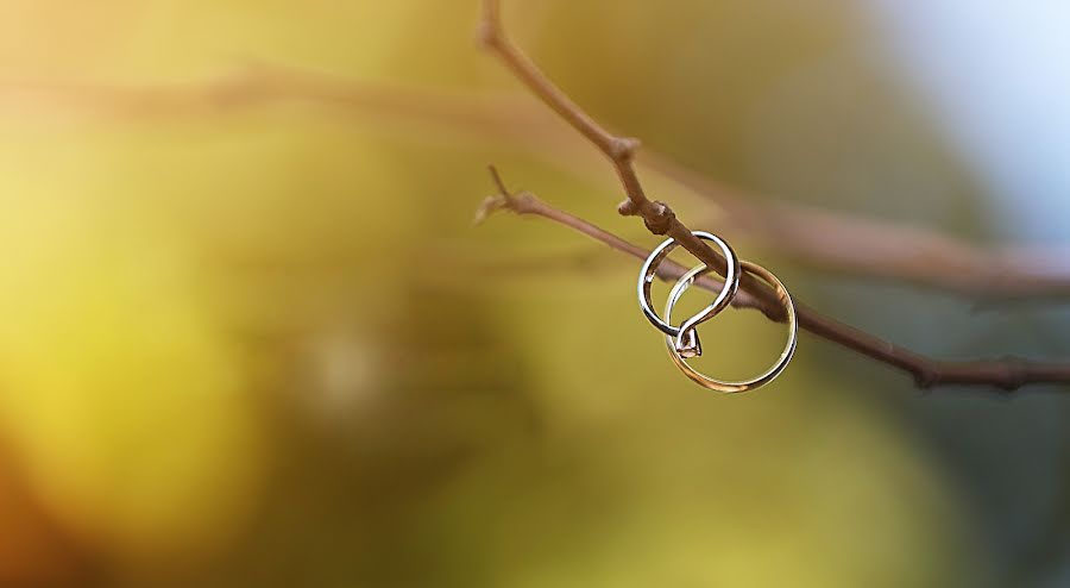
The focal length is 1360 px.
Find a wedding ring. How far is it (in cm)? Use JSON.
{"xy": [706, 313], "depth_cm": 19.5}
